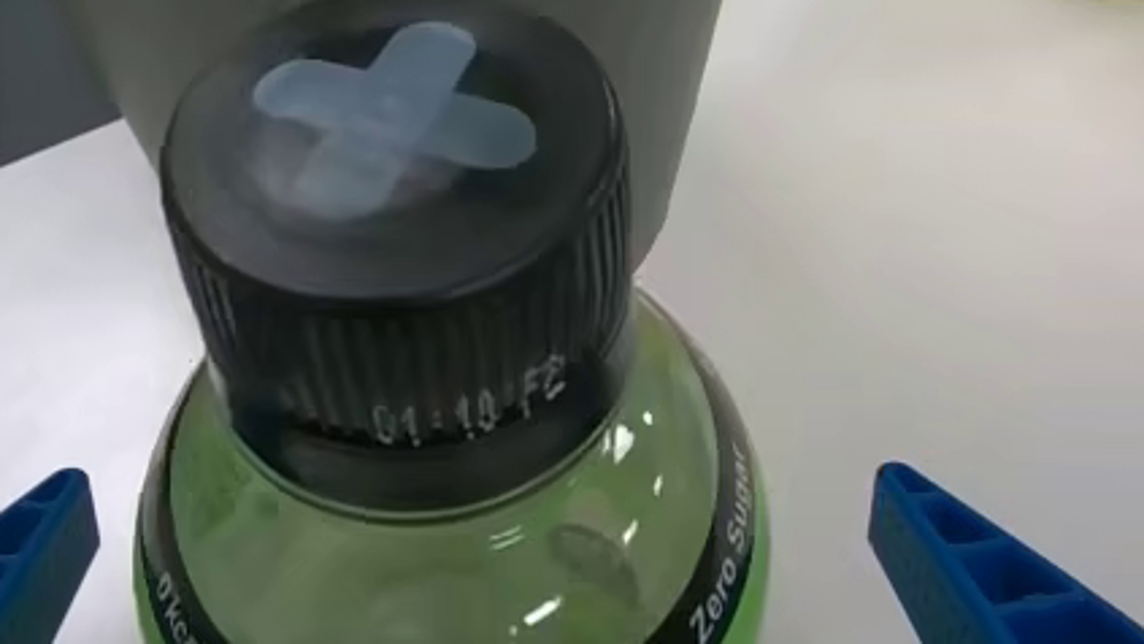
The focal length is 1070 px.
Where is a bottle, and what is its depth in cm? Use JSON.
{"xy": [428, 542], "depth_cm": 7.6}
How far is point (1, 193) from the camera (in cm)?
35.2
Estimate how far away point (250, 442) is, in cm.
7.4
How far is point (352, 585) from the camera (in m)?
0.078
